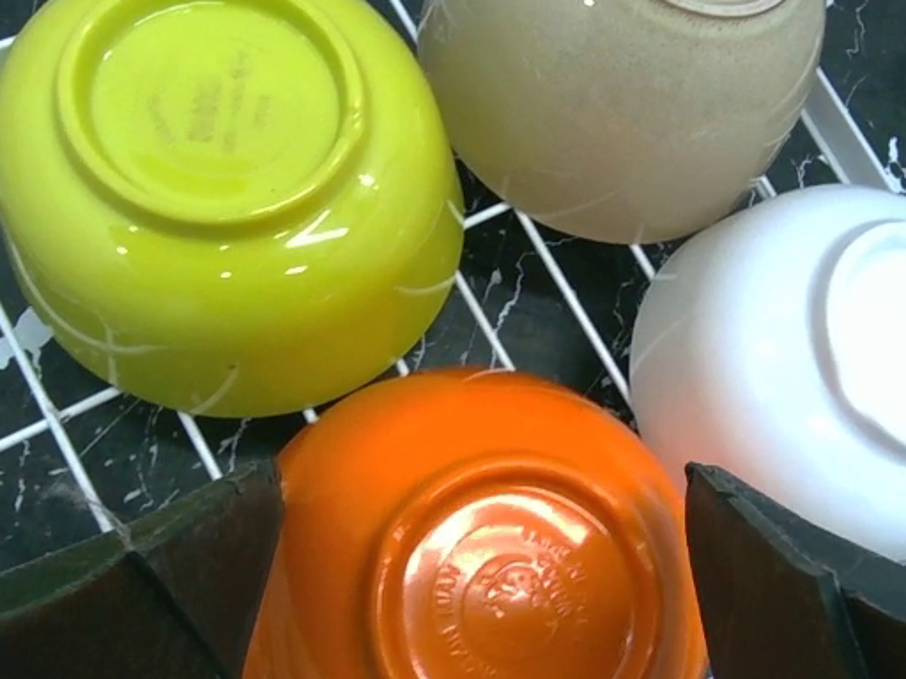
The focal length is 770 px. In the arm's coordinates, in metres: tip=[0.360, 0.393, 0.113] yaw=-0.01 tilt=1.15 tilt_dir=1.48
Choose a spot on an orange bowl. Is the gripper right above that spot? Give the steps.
Orange bowl: at (475, 669)
Spot straight below the gripper: (477, 482)
Error right in the picture ~ -0.001 m
Error up in the picture ~ -0.034 m
Picture right, in the arm's axes = (cos(yaw), sin(yaw)) = (cos(-0.01), sin(-0.01)) = (1.000, -0.010)
Picture up, in the arm's axes = (-sin(yaw), cos(yaw)) = (0.010, 1.000)
Move = error right * picture right + error up * picture up = -0.001 * (1.000, -0.010) + (-0.034) * (0.010, 1.000) = (-0.001, -0.034) m
New position = tip + move = (0.360, 0.393) + (-0.001, -0.034) = (0.359, 0.359) m
Length of the move = sqrt((-0.001)**2 + (-0.034)**2) = 0.034 m
Lined up (within 0.02 m)? 0.034 >= 0.02, so no
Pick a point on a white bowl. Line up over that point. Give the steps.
White bowl: at (848, 366)
Spot straight below the gripper: (477, 482)
Error right in the picture ~ 0.082 m
Error up in the picture ~ 0.026 m
Picture right, in the arm's axes = (cos(yaw), sin(yaw)) = (cos(-0.01), sin(-0.01)) = (1.000, -0.010)
Picture up, in the arm's axes = (-sin(yaw), cos(yaw)) = (0.010, 1.000)
Move = error right * picture right + error up * picture up = 0.082 * (1.000, -0.010) + 0.026 * (0.010, 1.000) = (0.082, 0.025) m
New position = tip + move = (0.360, 0.393) + (0.082, 0.025) = (0.442, 0.418) m
Length of the move = sqrt(0.082**2 + 0.025**2) = 0.086 m
Lined up before the move (within 0.02 m)? 0.086 >= 0.02, so no
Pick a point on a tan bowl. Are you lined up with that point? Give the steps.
Tan bowl: at (618, 83)
Spot straight below the gripper: (477, 482)
Error right in the picture ~ 0.033 m
Error up in the picture ~ 0.095 m
Picture right, in the arm's axes = (cos(yaw), sin(yaw)) = (cos(-0.01), sin(-0.01)) = (1.000, -0.010)
Picture up, in the arm's axes = (-sin(yaw), cos(yaw)) = (0.010, 1.000)
Move = error right * picture right + error up * picture up = 0.033 * (1.000, -0.010) + 0.095 * (0.010, 1.000) = (0.034, 0.095) m
New position = tip + move = (0.360, 0.393) + (0.034, 0.095) = (0.394, 0.488) m
Length of the move = sqrt(0.034**2 + 0.095**2) = 0.101 m
Lined up (within 0.02 m)? 0.101 >= 0.02, so no
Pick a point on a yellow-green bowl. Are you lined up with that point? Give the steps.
Yellow-green bowl: at (218, 172)
Spot straight below the gripper: (477, 482)
Error right in the picture ~ -0.053 m
Error up in the picture ~ 0.058 m
Picture right, in the arm's axes = (cos(yaw), sin(yaw)) = (cos(-0.01), sin(-0.01)) = (1.000, -0.010)
Picture up, in the arm's axes = (-sin(yaw), cos(yaw)) = (0.010, 1.000)
Move = error right * picture right + error up * picture up = -0.053 * (1.000, -0.010) + 0.058 * (0.010, 1.000) = (-0.052, 0.059) m
New position = tip + move = (0.360, 0.393) + (-0.052, 0.059) = (0.308, 0.452) m
Length of the move = sqrt((-0.052)**2 + 0.059**2) = 0.079 m
Lined up (within 0.02 m)? 0.079 >= 0.02, so no
